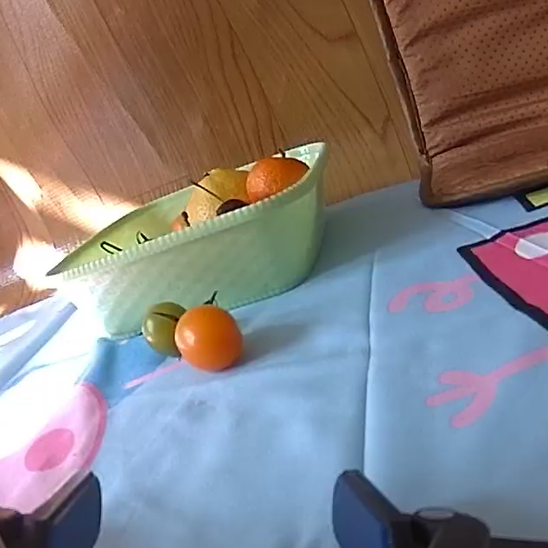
> For my depth test, please say which of the pale green basket and the orange fruit at <207, 334> is the farther object.
The pale green basket
> How wide is the orange fruit at <207, 334>, for grasping purposes, in centimetres?
2.9 cm
> Estimate, in the real 3D scene, the distance from the orange fruit at <207, 334> to the pale green basket at <255, 251>. (in centimetres)
7.1 cm
